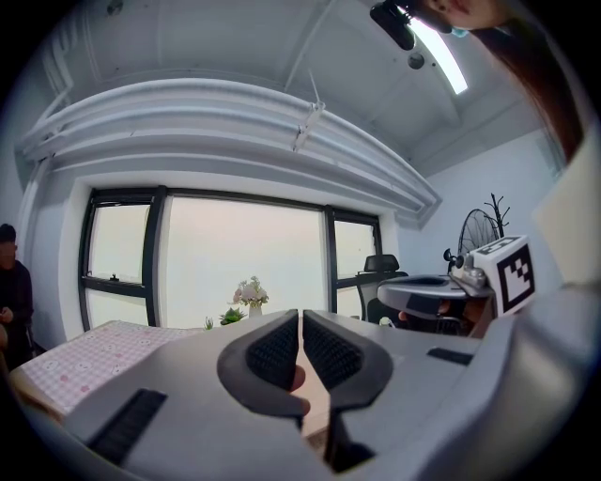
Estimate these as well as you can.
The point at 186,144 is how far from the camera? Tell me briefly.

Looks like 806 millimeters.

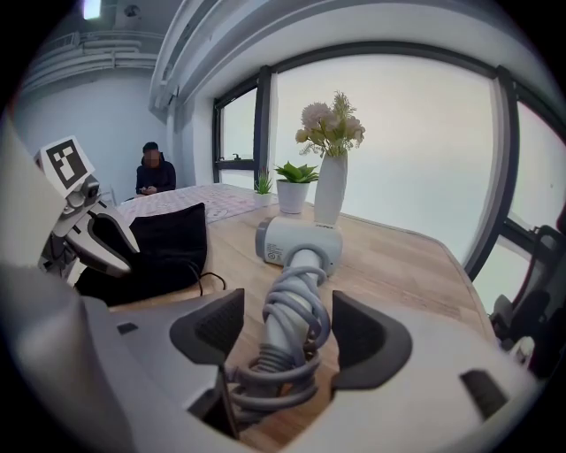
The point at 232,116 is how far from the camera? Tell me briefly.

Looks like 1238 millimeters.

